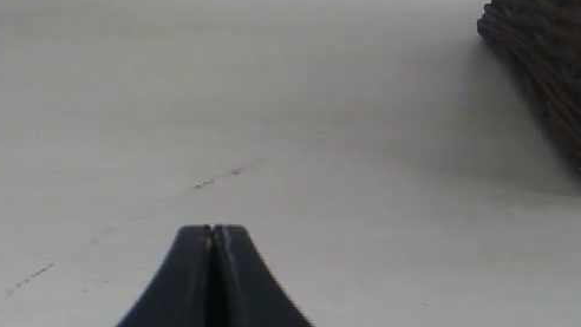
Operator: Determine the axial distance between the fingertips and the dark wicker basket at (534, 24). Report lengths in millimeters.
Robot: approx. 354 mm
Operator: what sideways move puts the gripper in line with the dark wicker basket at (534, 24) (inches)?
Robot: right: 9.9 in
